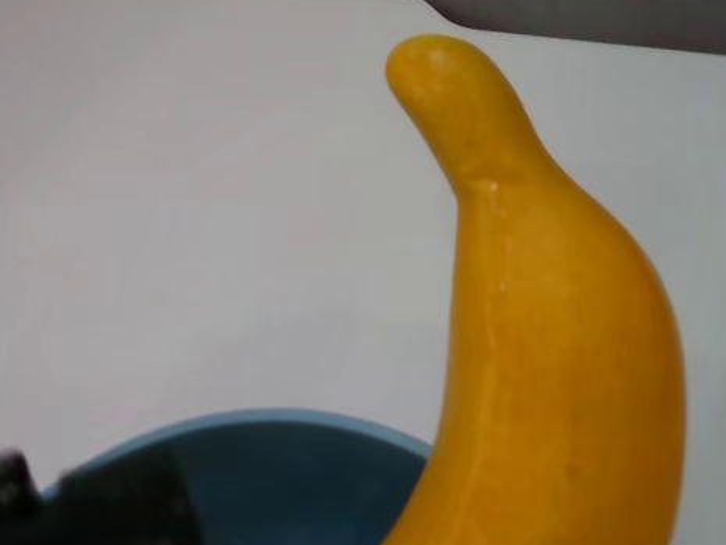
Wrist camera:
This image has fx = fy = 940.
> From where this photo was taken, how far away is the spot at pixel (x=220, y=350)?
Roughly 40.4 centimeters
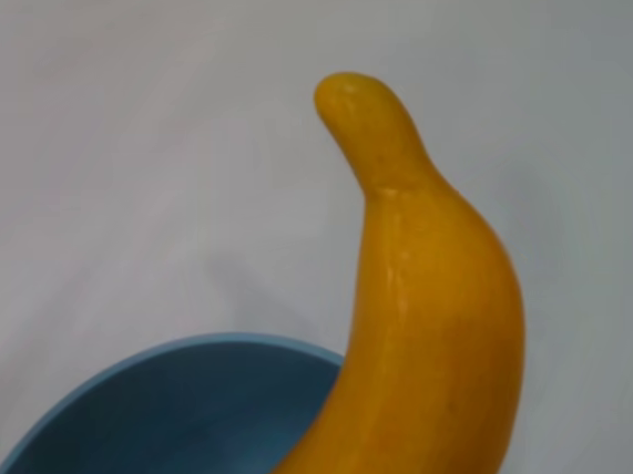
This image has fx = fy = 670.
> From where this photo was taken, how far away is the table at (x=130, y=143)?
Roughly 36.7 centimeters
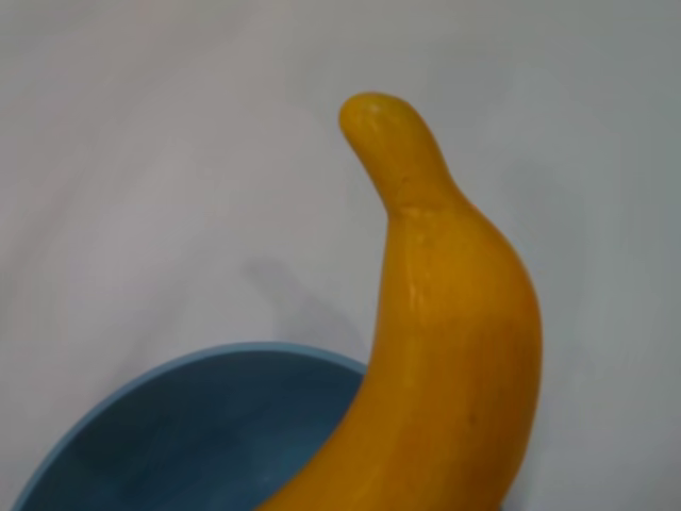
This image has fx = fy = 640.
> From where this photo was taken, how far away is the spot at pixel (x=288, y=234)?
Roughly 29.0 centimeters
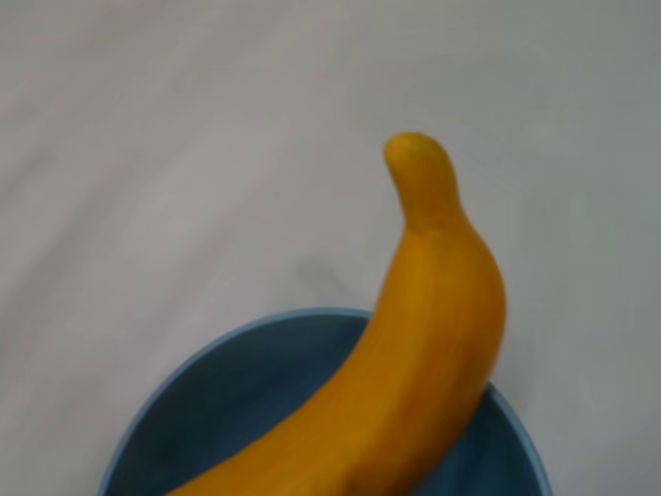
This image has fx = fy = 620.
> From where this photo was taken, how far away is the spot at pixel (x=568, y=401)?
Roughly 24.9 centimeters
